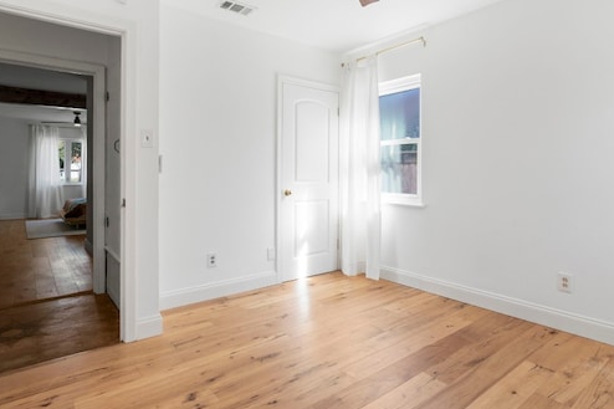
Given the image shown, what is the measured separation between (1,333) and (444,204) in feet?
11.8

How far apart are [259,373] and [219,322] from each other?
2.71ft

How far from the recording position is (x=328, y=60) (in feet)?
13.7

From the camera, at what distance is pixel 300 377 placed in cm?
217

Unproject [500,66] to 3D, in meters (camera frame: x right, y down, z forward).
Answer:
(1.57, -1.12, 2.93)

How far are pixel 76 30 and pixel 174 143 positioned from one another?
142 centimetres

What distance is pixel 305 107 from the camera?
3.99m

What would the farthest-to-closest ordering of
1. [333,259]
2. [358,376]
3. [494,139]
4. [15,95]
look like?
[15,95], [333,259], [494,139], [358,376]

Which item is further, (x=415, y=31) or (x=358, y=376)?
(x=415, y=31)

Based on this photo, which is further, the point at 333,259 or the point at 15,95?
the point at 15,95

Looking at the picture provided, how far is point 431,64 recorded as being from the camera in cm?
340

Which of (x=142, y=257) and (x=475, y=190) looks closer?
(x=142, y=257)

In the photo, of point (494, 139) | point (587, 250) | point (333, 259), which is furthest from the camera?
point (333, 259)

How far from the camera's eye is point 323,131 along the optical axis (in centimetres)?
415

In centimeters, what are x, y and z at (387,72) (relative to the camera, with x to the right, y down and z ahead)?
(84, -138, 381)

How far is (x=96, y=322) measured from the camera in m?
3.00

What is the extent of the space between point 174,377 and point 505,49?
329 cm

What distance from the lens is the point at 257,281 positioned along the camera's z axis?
374 cm

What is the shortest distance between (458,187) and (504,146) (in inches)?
20.5

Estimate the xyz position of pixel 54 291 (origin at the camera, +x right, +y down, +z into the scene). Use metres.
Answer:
(-2.45, 0.83, 3.78)

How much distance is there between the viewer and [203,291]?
3397 millimetres

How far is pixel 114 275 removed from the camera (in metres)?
3.40

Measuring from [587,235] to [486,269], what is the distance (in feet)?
2.60
